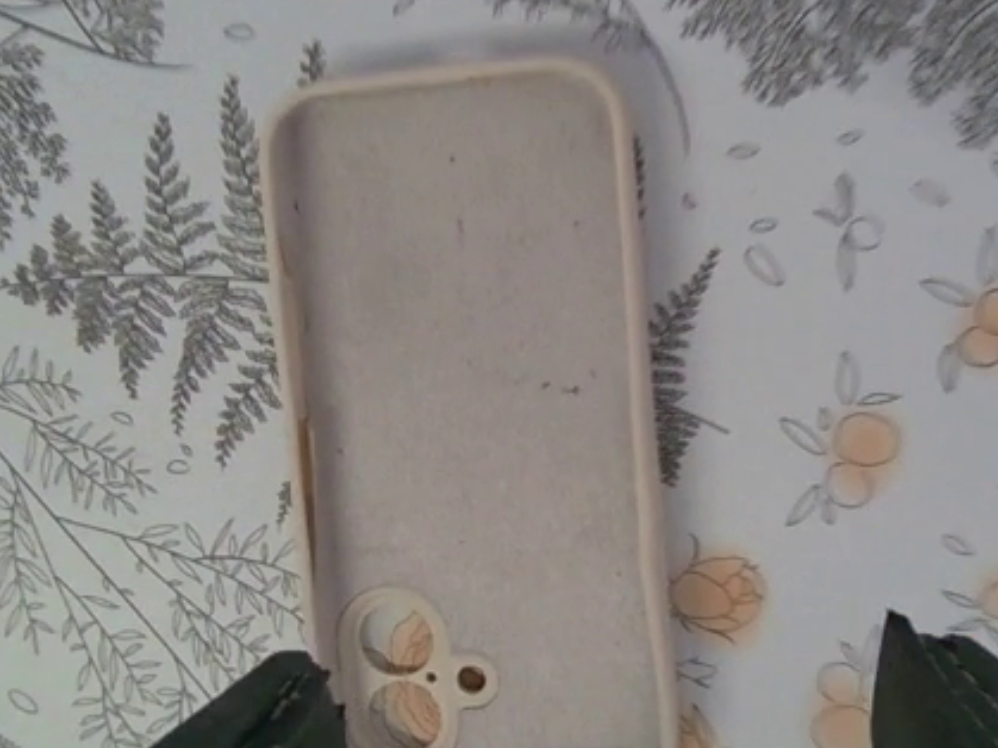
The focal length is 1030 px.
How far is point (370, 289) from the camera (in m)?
0.218
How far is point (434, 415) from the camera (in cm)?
21.8
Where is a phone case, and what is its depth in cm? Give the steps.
Location: (451, 179)
Edge pixels: (297, 451), (651, 425)
Size in the image = √((651 - 297)² + (451 - 425)²) = 355 px
Real size ≈ 7.7 cm
Depth = focal length · real size / size in the image = 1030 · 7.7 / 355 = 22.3 cm
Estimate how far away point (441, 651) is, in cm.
22.1
